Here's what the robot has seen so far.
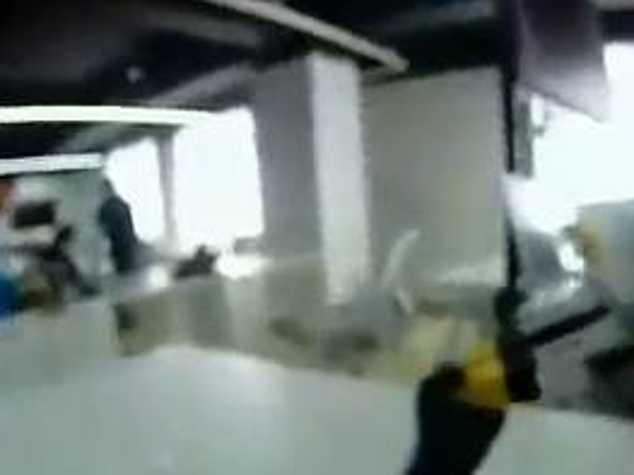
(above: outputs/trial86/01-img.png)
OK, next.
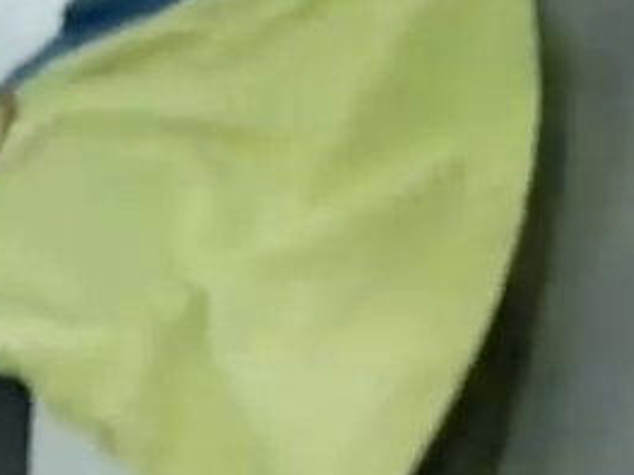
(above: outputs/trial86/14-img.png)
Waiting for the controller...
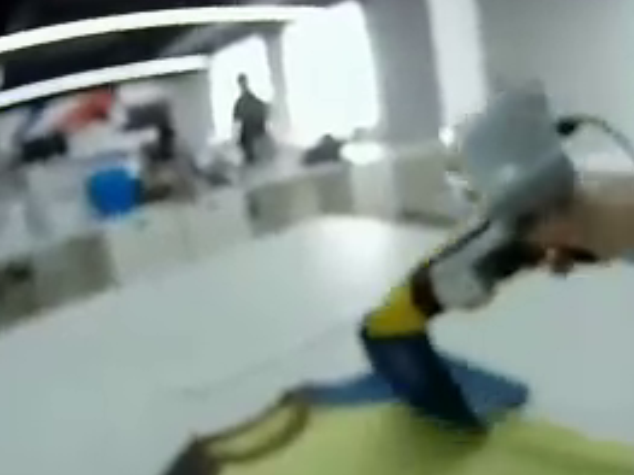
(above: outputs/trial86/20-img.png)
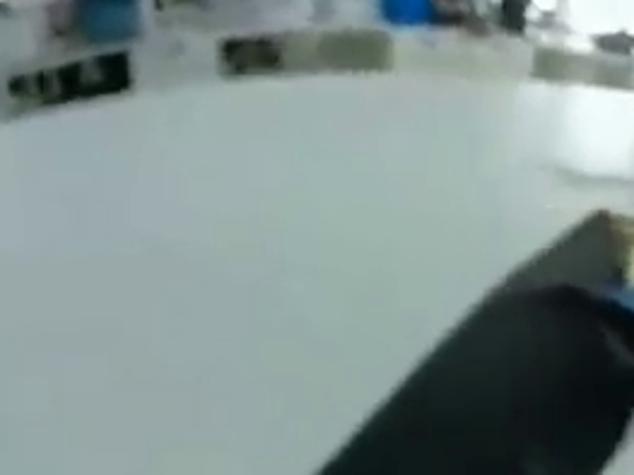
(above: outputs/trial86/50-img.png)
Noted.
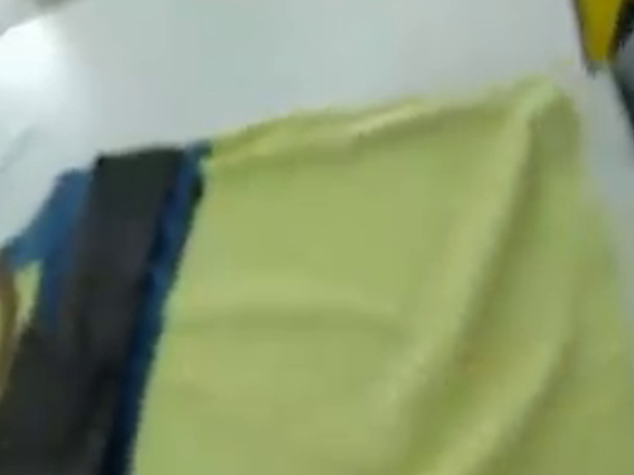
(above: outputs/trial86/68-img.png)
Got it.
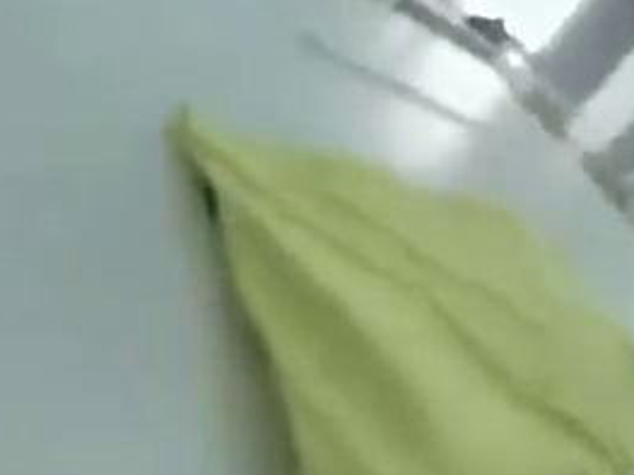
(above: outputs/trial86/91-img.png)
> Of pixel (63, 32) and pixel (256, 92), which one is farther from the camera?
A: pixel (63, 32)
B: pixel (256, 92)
B
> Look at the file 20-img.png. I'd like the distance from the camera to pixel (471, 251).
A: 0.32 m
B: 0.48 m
A
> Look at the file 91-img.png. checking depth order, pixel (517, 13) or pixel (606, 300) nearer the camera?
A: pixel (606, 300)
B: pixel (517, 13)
A
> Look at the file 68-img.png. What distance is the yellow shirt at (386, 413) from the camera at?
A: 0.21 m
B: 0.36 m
A
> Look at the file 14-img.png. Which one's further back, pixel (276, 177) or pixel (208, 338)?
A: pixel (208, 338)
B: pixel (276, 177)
B
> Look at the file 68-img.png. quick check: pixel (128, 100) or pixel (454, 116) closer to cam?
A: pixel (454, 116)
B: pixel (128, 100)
A
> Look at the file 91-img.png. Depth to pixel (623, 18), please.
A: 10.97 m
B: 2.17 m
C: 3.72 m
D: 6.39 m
C
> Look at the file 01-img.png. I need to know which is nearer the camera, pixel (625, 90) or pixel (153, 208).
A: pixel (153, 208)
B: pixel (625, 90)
B
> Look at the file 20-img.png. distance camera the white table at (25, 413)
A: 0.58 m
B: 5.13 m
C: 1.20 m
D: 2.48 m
A
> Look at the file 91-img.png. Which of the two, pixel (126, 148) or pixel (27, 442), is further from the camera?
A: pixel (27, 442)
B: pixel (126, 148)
B
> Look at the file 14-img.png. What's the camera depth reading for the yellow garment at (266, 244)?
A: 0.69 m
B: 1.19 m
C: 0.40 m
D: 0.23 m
D
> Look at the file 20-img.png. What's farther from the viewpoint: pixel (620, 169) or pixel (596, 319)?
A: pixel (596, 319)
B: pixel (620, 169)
B
